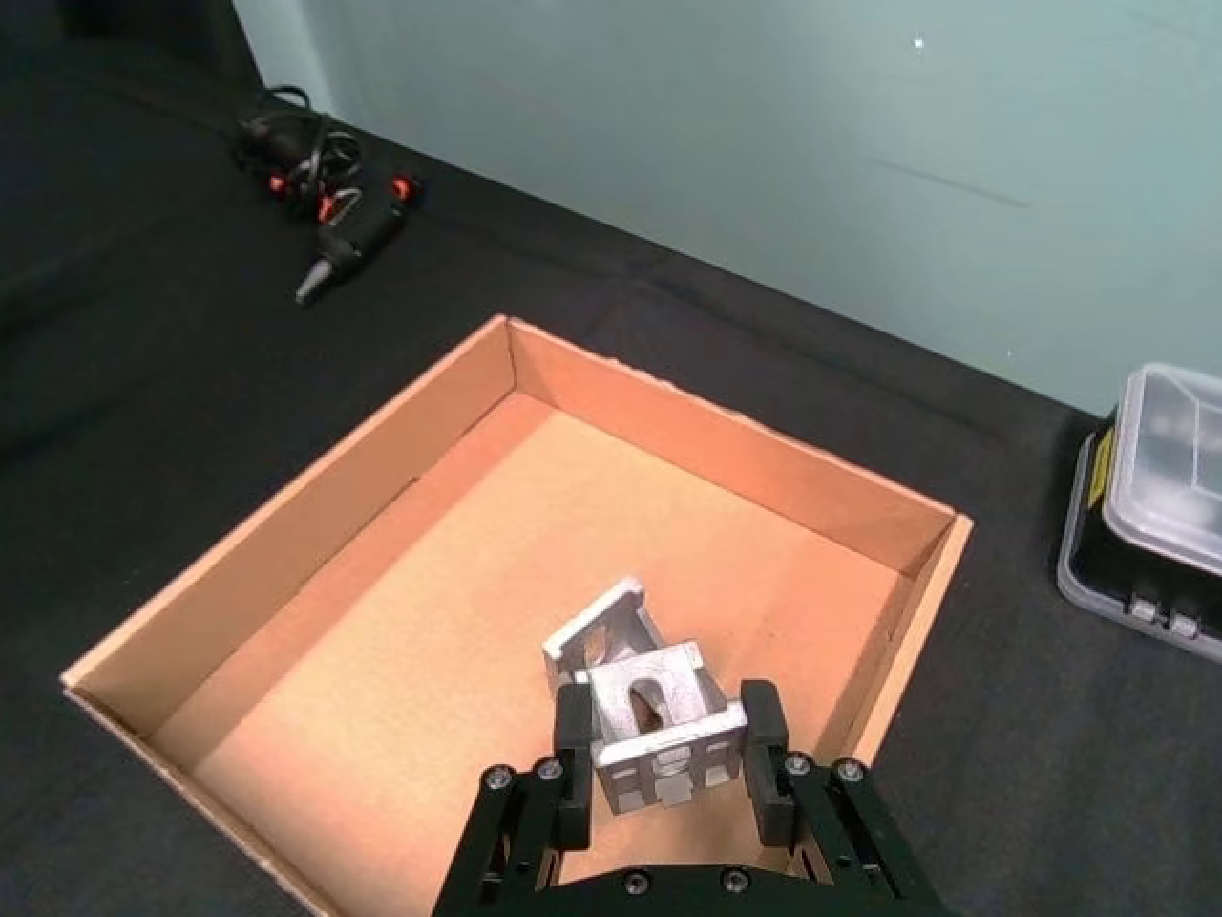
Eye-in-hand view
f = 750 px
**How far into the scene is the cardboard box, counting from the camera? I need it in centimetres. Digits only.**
25.0

